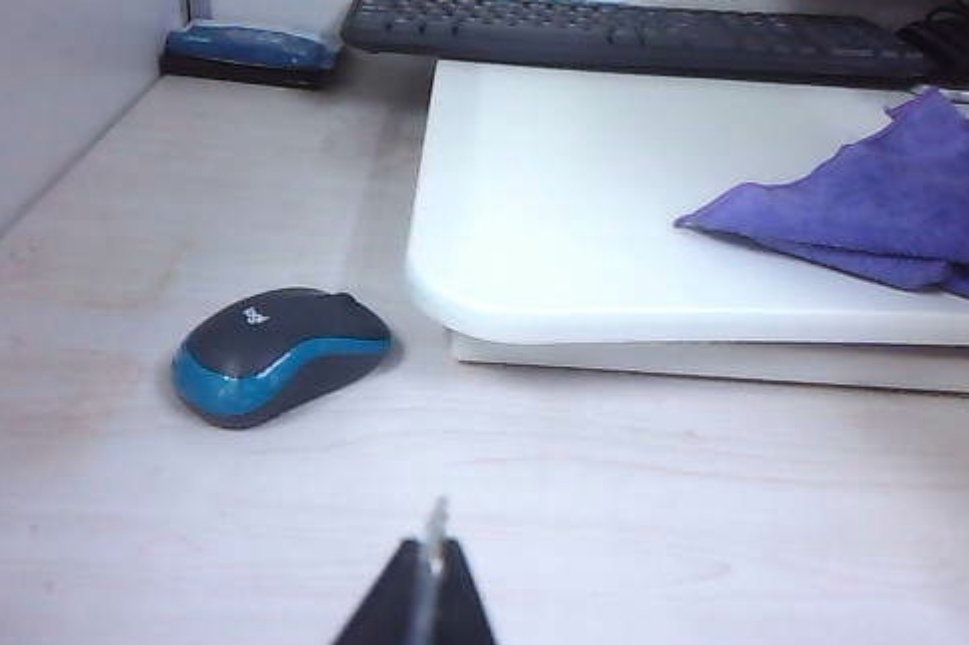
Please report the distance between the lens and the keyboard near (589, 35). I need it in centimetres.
It's about 68.9 centimetres away.
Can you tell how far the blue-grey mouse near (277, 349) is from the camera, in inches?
14.6 inches.
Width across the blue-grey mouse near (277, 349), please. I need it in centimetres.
I'd put it at 4.9 centimetres.
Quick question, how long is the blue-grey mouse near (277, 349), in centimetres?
Estimated 8.6 centimetres.
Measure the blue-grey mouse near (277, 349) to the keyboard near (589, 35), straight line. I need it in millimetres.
Roughly 400 millimetres.
